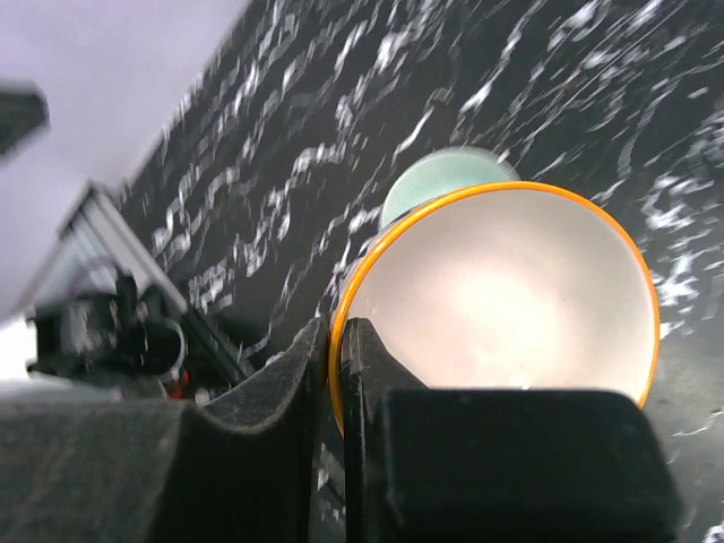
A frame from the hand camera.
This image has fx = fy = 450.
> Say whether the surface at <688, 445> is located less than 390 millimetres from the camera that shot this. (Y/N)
Y
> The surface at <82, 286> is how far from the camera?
616 millimetres
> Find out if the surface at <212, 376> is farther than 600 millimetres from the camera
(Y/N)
N
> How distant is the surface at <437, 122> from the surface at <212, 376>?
347 millimetres
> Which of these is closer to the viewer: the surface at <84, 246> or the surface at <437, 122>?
the surface at <437, 122>
